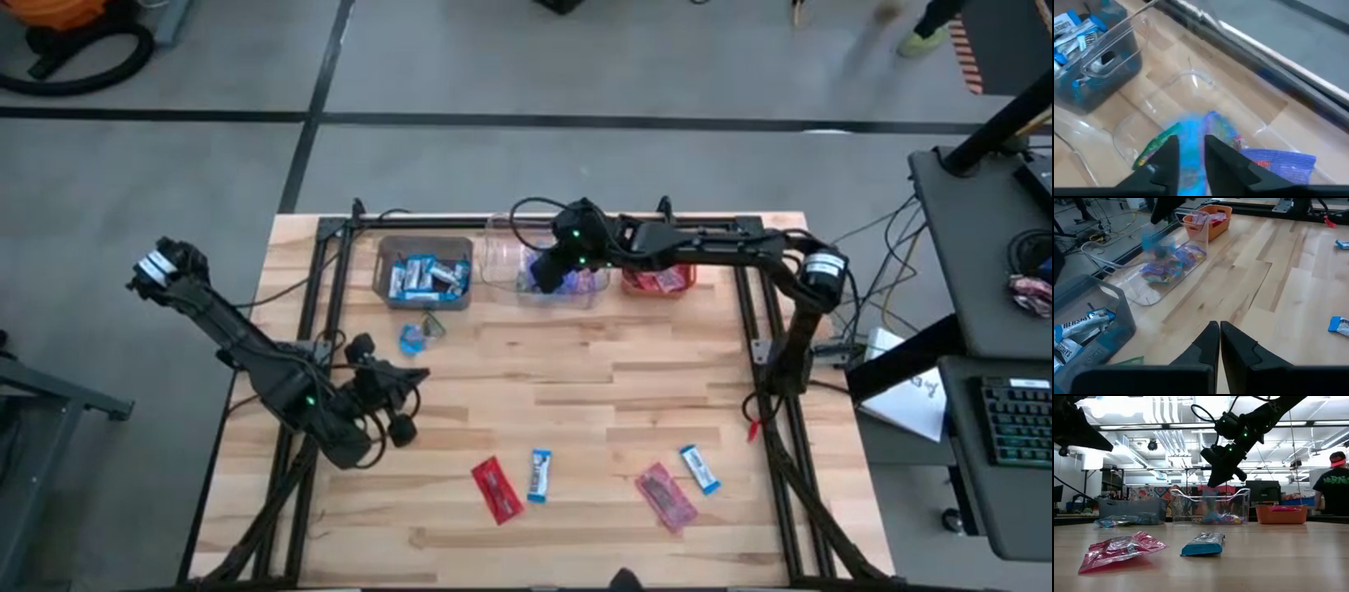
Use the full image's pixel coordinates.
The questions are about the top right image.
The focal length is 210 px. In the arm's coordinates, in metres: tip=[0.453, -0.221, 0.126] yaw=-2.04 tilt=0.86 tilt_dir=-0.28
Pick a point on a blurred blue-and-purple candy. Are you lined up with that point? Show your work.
Blurred blue-and-purple candy: pixel (1193, 156)
Going straight down, the gripper lands at: (1211, 180)
Error right in the picture ≈ -0.015 m
Error up in the picture ≈ 0.020 m
Picture right, in the arm's axes = (cos(yaw), sin(yaw)) = (cos(-2.04), sin(-2.04)) = (-0.452, -0.892)
Picture up, in the arm's axes = (-sin(yaw), cos(yaw)) = (0.892, -0.452)
Move = error right × picture right + error up × picture up = -0.015 × (-0.452, -0.892) + 0.020 × (0.892, -0.452) = (0.025, 0.004) m
Goal = tip + move = (0.453, -0.221) + (0.025, 0.004) = (0.478, -0.217) m
Distance to move = √(0.025² + 0.004²) = 0.025 m
Lined up (within 0.02 m)? 0.025 ≥ 0.02, so no
